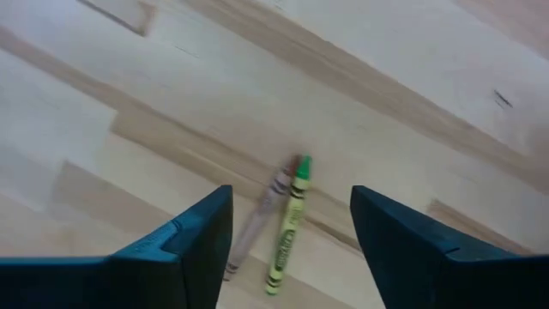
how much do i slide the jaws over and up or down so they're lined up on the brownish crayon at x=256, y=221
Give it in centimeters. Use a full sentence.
The lateral and vertical move bringing the gripper in line with the brownish crayon at x=256, y=221 is 2.0 cm to the left and 4.3 cm down.
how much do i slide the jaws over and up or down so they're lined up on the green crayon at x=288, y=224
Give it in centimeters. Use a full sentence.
The lateral and vertical move bringing the gripper in line with the green crayon at x=288, y=224 is 0.1 cm to the left and 4.4 cm down.
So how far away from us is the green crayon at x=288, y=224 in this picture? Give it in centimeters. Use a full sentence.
Relative to the camera, the green crayon at x=288, y=224 sits at a depth of 17.0 cm.
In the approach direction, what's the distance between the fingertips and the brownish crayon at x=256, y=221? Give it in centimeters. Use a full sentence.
Ignoring sideways offset, the brownish crayon at x=256, y=221 is ahead of the fingertips along the gripper's axis by 5.1 cm.
